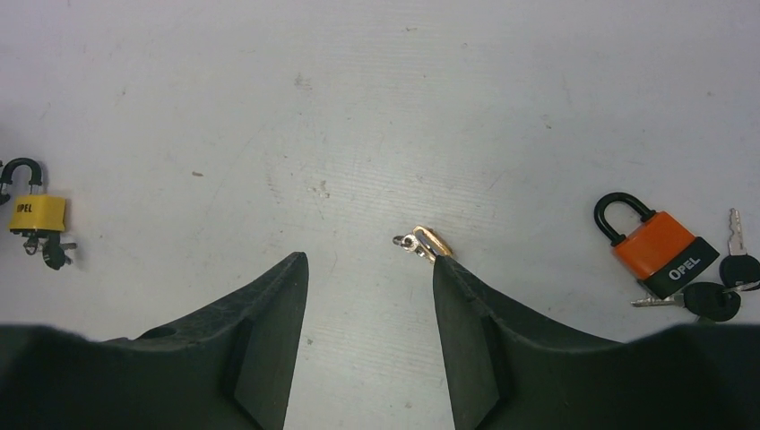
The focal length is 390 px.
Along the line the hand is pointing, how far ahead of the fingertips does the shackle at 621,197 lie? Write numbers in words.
Ten centimetres.

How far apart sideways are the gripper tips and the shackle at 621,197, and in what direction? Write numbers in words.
Right by seventeen centimetres.

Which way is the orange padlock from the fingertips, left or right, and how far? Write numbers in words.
Right by nineteen centimetres.

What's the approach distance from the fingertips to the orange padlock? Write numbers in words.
Six centimetres.

